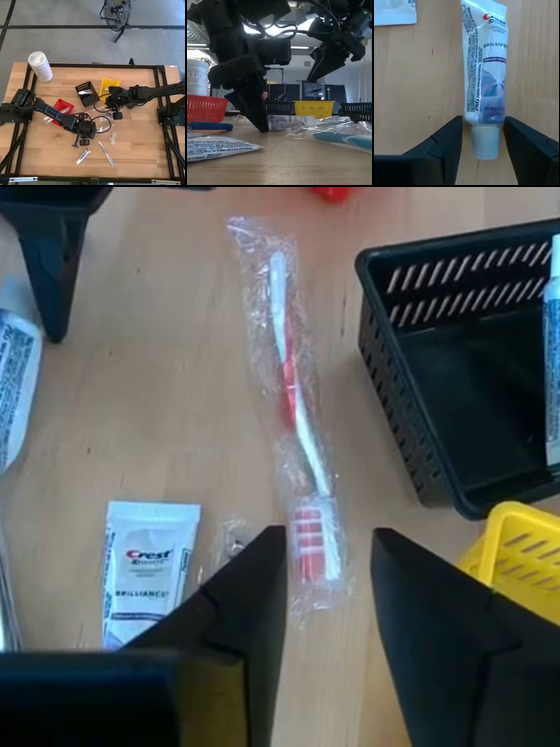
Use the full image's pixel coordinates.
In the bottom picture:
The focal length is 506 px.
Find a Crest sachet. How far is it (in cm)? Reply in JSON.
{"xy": [150, 576], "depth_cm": 18.9}
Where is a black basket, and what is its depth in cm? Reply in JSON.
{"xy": [445, 358], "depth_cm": 25.2}
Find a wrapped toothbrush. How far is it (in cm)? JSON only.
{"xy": [297, 421], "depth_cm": 22.6}
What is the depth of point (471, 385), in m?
0.25
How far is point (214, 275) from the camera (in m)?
0.25
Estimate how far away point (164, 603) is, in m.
0.18
